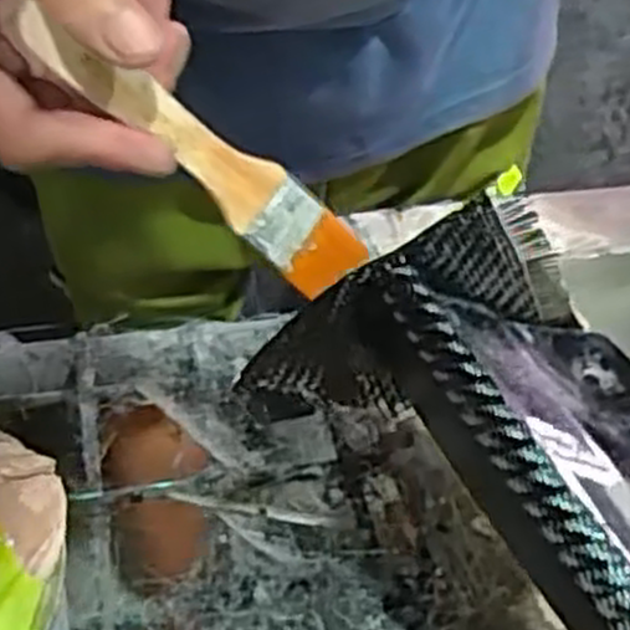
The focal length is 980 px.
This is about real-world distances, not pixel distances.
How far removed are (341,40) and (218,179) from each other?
0.237 m

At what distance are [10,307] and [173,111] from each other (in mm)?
808

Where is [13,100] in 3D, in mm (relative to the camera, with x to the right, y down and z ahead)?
(-88, -63, 282)

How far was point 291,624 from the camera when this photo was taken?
38.2 centimetres

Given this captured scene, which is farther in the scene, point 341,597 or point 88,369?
point 88,369

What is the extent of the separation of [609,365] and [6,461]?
0.189 meters

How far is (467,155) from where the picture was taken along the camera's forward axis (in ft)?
2.208

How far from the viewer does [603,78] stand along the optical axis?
129.6cm

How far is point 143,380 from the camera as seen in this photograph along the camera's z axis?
448mm

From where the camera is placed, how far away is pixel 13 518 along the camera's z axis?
0.248 metres

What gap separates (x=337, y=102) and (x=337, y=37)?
45 millimetres

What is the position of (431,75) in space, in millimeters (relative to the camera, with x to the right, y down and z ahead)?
(69, -143, 576)

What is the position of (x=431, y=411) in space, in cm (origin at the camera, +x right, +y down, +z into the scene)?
(3.8, 3.1, 32.2)

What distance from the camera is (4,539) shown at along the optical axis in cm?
24.2

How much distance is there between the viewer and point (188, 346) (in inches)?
18.66

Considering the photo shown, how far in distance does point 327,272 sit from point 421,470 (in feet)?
0.416

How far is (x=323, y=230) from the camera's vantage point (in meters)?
0.334

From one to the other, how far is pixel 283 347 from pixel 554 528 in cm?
9.6

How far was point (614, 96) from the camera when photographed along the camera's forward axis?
130.2 centimetres
